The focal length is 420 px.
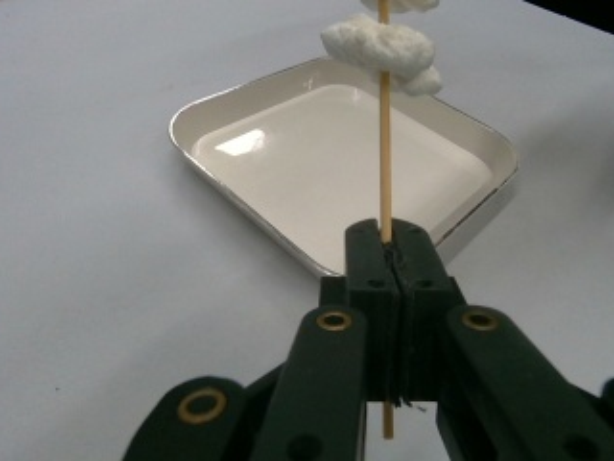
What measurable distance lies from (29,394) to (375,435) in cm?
11.5

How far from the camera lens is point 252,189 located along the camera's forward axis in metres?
0.214

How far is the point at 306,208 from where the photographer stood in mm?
208

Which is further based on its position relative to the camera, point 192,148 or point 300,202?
point 192,148

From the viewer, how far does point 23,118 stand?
0.242 m

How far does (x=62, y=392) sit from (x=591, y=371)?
0.645 ft

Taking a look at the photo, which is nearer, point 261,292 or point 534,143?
point 261,292

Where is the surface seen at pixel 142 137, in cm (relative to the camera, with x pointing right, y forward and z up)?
(-9.1, 23.9, 5.2)

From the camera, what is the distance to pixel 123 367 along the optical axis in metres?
0.151

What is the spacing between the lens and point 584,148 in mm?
267

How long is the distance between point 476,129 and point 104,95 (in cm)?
22.7

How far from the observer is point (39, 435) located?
135mm

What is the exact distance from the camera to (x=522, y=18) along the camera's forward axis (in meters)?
0.428

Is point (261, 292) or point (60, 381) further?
point (261, 292)

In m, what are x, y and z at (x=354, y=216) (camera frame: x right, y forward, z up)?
(0.024, 0.207, 0.007)

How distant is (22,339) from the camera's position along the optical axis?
0.512 feet

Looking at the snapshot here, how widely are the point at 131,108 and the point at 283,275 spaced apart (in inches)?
5.97
